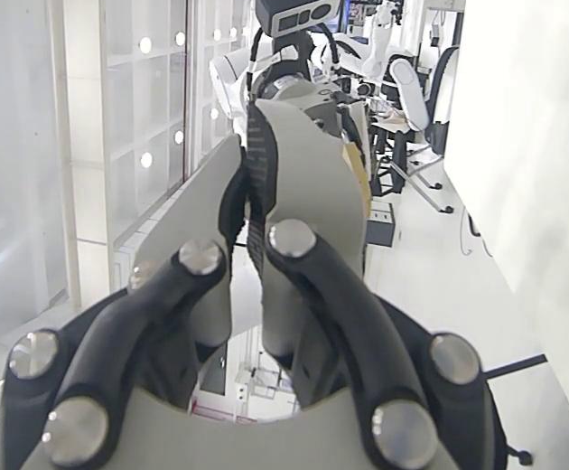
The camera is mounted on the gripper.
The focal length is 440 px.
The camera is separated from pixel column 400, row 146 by 341.8cm.
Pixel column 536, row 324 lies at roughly 50.9cm from the camera.
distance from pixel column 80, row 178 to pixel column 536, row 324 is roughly 425.1cm
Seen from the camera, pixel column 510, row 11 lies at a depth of 56.7cm.
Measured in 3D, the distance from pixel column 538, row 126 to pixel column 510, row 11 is 19.5cm.
